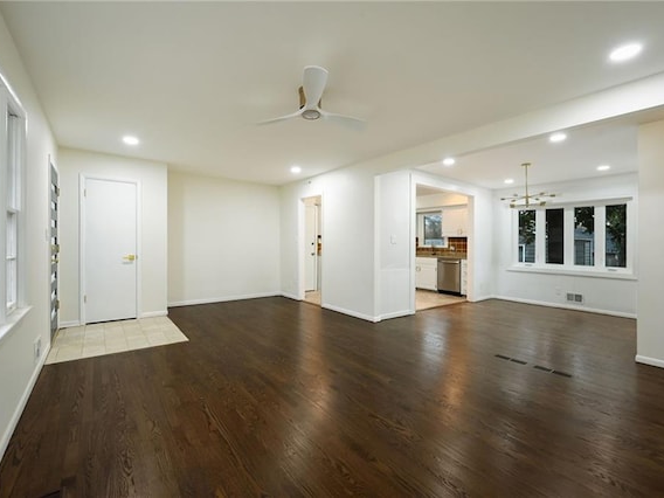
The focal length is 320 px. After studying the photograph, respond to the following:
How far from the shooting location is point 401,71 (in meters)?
2.39

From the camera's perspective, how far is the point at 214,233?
6.51 metres

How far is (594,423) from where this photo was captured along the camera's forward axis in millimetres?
2160

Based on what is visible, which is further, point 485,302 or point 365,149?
point 485,302

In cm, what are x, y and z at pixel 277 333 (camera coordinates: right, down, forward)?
(-72, 113, 433)

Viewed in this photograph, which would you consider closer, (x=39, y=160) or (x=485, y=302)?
(x=39, y=160)

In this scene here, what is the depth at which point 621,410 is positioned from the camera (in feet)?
7.63

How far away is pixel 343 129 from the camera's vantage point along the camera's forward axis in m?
3.62

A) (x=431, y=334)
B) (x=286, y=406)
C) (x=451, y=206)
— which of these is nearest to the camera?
(x=286, y=406)

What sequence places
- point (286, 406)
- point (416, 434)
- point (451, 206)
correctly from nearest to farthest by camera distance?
point (416, 434)
point (286, 406)
point (451, 206)

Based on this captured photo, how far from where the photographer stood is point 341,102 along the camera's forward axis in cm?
291

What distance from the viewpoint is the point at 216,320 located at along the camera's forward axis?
5025 millimetres

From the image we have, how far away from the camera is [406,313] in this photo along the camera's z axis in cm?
538

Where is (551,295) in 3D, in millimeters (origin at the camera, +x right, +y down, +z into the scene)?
(4324, 910, 6235)

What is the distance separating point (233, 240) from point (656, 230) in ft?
20.9

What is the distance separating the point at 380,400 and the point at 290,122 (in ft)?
9.20

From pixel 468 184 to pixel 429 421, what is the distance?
5.36 m

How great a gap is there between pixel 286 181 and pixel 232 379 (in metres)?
4.66

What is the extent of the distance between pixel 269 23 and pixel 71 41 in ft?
4.41

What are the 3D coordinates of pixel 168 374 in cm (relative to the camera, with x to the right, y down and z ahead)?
(-151, 117, 303)

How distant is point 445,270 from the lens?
298 inches

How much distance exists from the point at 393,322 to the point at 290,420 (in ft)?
9.73
